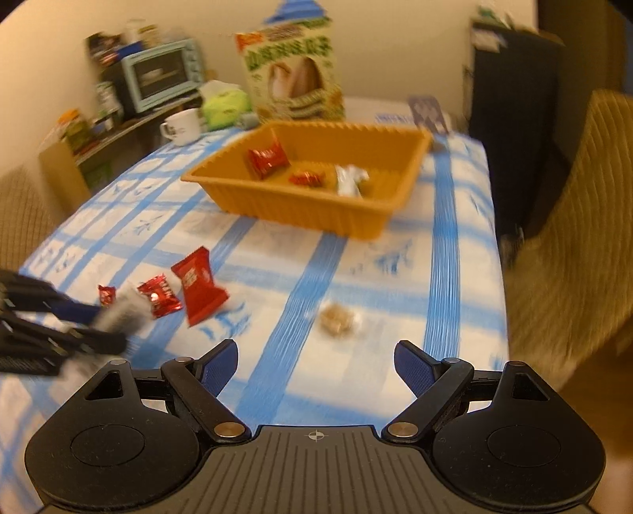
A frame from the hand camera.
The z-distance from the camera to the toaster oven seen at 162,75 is 41.4 inches.
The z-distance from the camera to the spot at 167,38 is 38.7 inches.
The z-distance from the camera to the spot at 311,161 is 17.8 inches.
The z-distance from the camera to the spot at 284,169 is 17.6 inches.
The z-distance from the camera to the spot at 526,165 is 28.8 inches.
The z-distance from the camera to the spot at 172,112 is 44.6 inches.
